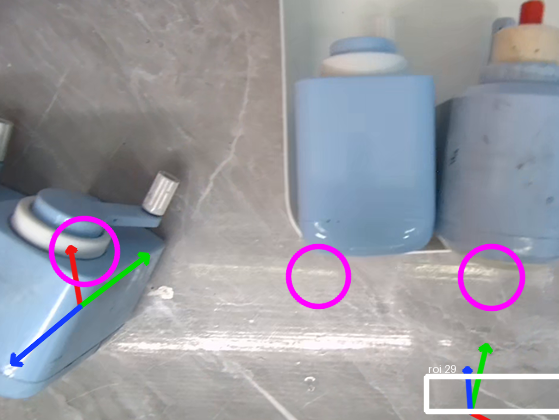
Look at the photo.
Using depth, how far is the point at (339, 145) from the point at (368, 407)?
17.1 cm.
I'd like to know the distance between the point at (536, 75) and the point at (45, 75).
24.7 cm.
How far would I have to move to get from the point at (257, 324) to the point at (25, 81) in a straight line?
17.8 cm.
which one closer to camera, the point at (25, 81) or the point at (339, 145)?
The point at (339, 145).
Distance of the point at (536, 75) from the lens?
13.2 cm.
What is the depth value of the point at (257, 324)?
24.7 cm.
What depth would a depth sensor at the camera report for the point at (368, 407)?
24.2 cm.
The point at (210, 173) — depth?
24.1 cm.
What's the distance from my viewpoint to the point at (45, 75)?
25.1 cm.
